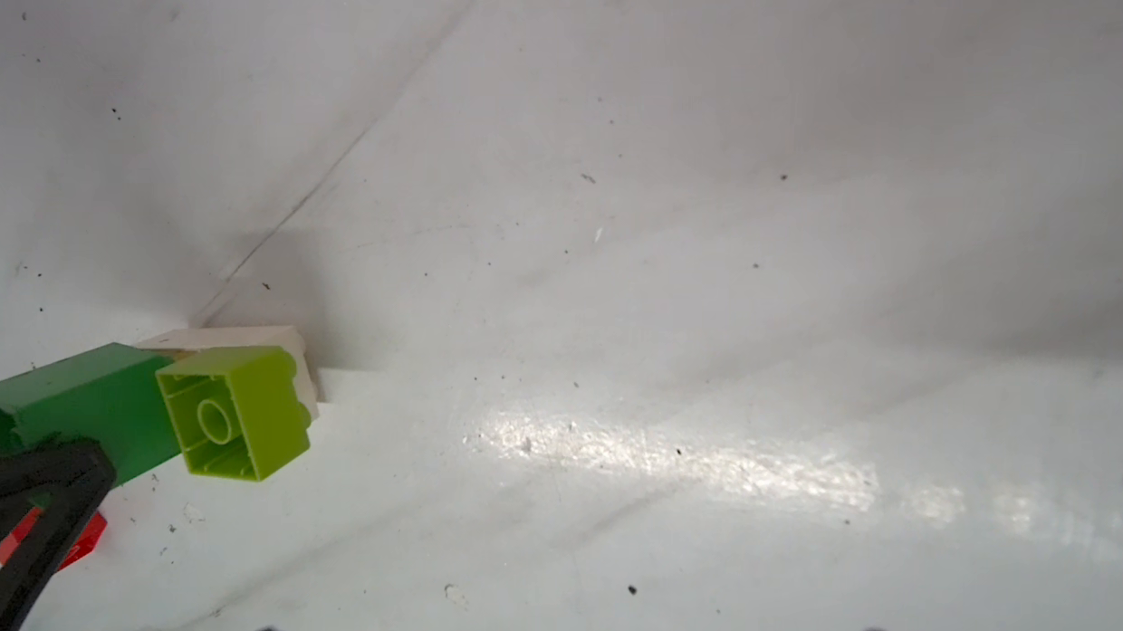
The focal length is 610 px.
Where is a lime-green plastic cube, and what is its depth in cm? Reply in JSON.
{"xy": [238, 419], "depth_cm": 16.5}
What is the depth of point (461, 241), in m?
0.169
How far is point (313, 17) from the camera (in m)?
0.167
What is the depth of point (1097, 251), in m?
0.114
